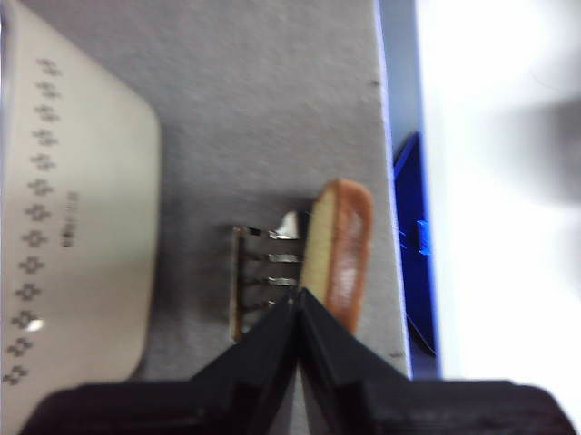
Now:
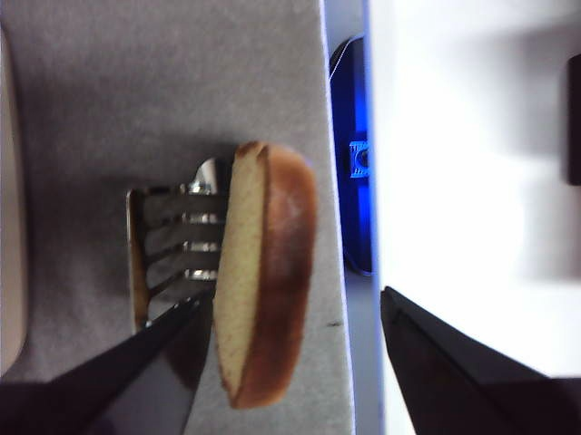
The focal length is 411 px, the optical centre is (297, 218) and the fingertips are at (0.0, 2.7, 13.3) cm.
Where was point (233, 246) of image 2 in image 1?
[312, 250]
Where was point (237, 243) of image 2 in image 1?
[315, 247]
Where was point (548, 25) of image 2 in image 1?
[576, 99]
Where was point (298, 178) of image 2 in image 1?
[359, 197]
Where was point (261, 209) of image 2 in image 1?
[334, 220]
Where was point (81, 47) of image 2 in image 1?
[207, 134]
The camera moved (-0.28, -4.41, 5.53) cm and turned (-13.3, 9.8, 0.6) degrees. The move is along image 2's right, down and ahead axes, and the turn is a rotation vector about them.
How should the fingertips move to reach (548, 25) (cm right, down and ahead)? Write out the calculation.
Same point in image 1: (576, 99)
Lens distortion: small
With the camera's turn undone = (576, 99) rotated by (13.3, -9.8, -0.6) degrees = (502, 1)
Parallax in x = 502 − 548 = -46 px
Pixels from centre = 502 − 297 = 205 px
Depth = (focal length × move right − pixels from centre × move ahead) / parallax = (411 × (-0.28) − 205 × 5.53) / (-46) = (-115.08 − 1133.65) / (-46) = -1248.73 / (-46) = 27.1 cm
Right of the camera = (x − centre x) × depth / focal length = (548 − 297) × 27.1 / 411 = 16.6 cm
Down from the camera = (y − centre y) × depth / focal length = (25 − 218) × 27.1 / 411 = -12.7 cm
From the fingertips = (right, down, depth) − fingertips = (16.6, -12.7, 27.1) − (0.0, 2.7, 13.3) = (16.6, -15.4, 13.8) cm
Between the fingers? no
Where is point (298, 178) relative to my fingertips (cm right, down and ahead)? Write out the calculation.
Same point in image 1: (359, 197)
Lens distortion: small
With the camera's turn undone = (359, 197) rotated by (13.3, -9.8, -0.6) degrees = (288, 99)
Parallax in y = 99 − 178 = -79 px
Pixels from centre = 99 − 218 = -119 px
Depth = (focal length × move down − pixels from centre × move ahead) / parallax = (411 × (-4.41) − (-119) × 5.53) / (-79) = (-1812.51 − (-658.07)) / (-79) = -1154.44 / (-79) = 14.6 cm
Right of the camera = (x − centre x) × depth / focal length = (298 − 297) × 14.6 / 411 = 0.0 cm
Down from the camera = (y − centre y) × depth / focal length = (178 − 218) × 14.6 / 411 = -1.4 cm
From the fingertips = (right, down, depth) − fingertips = (0.0, -1.4, 14.6) − (0.0, 2.7, 13.3) = (0.0, -4.1, 1.3) cm
Between the fingers? no
